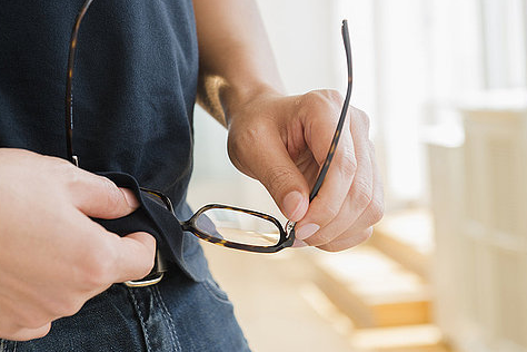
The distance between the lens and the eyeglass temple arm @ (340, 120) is 59.9 centimetres.
